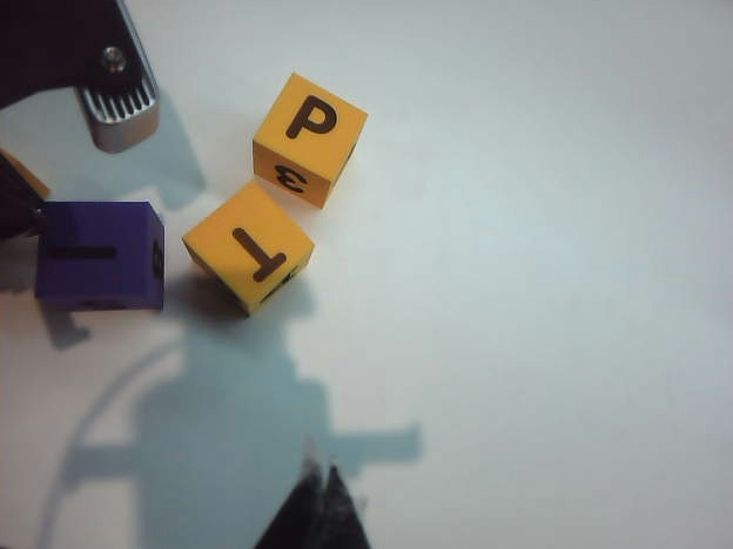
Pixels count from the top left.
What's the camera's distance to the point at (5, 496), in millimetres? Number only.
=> 285
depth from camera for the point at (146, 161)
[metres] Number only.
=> 0.335
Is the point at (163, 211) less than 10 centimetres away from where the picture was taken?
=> No
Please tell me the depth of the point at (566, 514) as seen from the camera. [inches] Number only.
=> 13.6
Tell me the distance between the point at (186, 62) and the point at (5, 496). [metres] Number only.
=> 0.276
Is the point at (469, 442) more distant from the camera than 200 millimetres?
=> Yes
